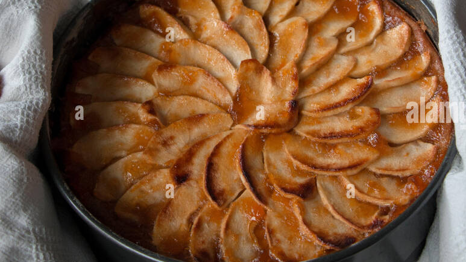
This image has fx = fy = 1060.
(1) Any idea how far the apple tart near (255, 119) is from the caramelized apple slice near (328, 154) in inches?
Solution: 1.9
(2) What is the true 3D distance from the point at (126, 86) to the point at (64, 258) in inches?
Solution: 5.0
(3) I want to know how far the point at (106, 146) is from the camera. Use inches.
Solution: 25.3
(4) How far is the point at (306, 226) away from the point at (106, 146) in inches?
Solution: 5.3
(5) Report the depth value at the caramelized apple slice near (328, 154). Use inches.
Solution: 24.7
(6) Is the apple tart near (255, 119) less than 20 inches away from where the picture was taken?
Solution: no
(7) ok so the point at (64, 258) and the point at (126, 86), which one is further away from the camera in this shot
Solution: point at (126, 86)
